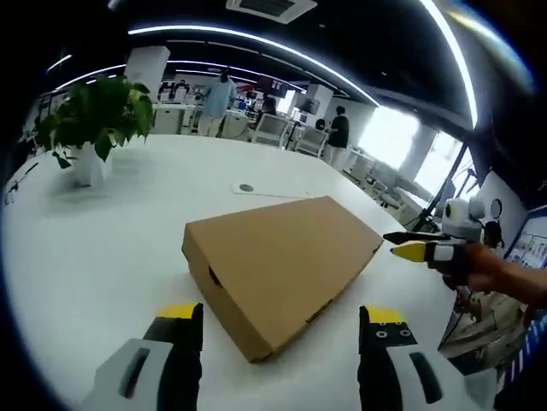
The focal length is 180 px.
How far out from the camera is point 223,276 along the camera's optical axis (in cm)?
14.6

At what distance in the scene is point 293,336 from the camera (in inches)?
4.90

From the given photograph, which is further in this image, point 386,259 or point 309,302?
point 386,259

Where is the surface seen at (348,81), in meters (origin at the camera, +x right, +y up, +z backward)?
(1.634, 3.469, -3.190)

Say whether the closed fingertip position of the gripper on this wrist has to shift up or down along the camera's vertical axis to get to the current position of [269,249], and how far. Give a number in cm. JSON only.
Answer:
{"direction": "up", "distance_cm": 2.2}

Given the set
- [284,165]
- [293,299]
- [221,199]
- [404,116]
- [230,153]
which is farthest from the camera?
[404,116]

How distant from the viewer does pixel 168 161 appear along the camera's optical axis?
0.486 metres

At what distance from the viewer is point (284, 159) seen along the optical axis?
865 millimetres

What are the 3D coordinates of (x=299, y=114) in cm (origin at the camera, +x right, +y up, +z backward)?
(35.7, 217.6, -312.9)

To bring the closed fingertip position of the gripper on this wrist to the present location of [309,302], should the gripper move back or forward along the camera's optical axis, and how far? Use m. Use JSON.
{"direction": "forward", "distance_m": 0.028}

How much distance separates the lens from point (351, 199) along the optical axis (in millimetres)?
720

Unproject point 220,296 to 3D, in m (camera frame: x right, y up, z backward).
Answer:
(-0.059, -0.070, -0.155)

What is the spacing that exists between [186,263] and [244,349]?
0.513ft

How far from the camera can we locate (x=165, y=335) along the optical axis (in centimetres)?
6.2

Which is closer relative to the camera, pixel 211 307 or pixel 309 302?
pixel 309 302

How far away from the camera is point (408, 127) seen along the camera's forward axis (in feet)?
10.716

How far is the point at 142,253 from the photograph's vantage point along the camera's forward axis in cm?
21.9

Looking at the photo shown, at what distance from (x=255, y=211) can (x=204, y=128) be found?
2.618 m

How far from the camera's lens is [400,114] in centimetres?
333.8

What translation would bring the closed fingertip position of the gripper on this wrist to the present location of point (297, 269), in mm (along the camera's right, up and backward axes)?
(18, 3, -58)

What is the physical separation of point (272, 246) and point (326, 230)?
0.102m

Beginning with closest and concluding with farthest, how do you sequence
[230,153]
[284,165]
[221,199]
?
1. [221,199]
2. [230,153]
3. [284,165]

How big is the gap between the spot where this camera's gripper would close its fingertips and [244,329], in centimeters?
5.0

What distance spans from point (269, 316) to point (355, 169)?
4719 millimetres

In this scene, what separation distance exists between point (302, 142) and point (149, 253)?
314.7cm

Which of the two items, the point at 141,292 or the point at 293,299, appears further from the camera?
the point at 141,292

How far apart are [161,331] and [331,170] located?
3.578 feet
